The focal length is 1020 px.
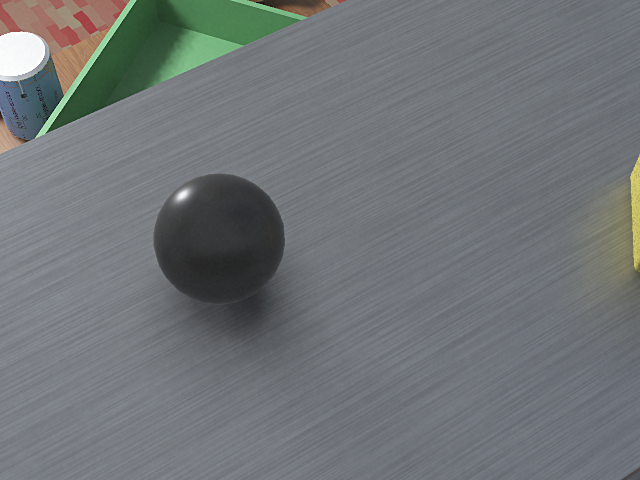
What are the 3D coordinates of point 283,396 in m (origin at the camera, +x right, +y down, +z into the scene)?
(-0.015, 0.066, 0.433)

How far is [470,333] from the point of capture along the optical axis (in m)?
0.450

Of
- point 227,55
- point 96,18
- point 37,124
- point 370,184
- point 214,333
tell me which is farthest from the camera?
point 96,18

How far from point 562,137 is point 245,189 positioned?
17.6 cm

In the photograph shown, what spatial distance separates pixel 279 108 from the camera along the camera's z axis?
52.0cm

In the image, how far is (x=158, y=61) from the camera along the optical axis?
4.136ft

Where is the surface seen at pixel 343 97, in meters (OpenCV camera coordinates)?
(0.012, -0.073, 0.524)

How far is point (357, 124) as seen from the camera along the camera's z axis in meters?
0.515

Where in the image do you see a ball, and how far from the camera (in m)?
(219, 238), 0.415 m

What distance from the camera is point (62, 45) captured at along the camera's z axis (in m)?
2.144

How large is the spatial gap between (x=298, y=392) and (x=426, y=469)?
6.3 centimetres

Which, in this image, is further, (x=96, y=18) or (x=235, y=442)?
(x=96, y=18)

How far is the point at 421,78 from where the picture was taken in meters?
0.532

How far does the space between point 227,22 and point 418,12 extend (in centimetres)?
72.8

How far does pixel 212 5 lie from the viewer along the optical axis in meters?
1.237

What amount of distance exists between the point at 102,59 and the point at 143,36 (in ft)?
0.336

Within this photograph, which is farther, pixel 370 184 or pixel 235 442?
pixel 370 184

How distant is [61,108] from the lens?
3.692 ft
